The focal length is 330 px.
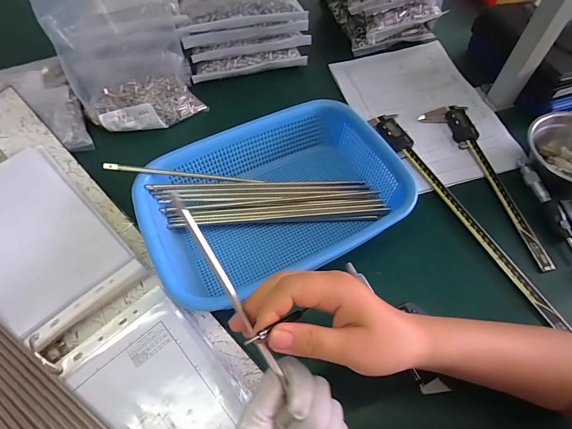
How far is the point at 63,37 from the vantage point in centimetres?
41.9

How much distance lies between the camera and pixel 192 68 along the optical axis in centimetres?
55.7

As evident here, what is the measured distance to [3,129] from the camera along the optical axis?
1.556ft

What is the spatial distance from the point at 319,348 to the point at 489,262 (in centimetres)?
28.3

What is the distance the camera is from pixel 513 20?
1.476 feet

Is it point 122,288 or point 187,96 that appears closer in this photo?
point 122,288

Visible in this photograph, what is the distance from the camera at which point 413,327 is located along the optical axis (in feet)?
0.74

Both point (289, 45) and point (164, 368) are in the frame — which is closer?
point (164, 368)

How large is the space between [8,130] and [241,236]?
34.6cm

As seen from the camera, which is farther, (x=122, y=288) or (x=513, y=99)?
(x=513, y=99)

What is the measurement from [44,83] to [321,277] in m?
0.54

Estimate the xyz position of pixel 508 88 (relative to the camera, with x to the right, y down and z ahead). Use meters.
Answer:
(0.323, -0.182, 0.472)

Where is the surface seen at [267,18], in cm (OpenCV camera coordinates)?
(-2.6, -28.9, 51.1)

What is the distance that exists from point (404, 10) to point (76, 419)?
2.288 ft

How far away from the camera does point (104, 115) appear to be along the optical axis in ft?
1.66

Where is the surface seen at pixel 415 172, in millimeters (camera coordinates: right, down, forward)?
(181, -58, 458)

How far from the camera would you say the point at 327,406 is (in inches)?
9.31

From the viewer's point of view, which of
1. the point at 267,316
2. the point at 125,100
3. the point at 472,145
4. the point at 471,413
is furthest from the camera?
the point at 125,100

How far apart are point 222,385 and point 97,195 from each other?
0.29m

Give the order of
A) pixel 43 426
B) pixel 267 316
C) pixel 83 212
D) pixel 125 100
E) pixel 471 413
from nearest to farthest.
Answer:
pixel 267 316, pixel 43 426, pixel 471 413, pixel 83 212, pixel 125 100

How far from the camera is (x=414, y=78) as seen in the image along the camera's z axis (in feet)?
1.84

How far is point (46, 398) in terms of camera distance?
312 mm

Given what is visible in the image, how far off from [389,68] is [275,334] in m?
0.53
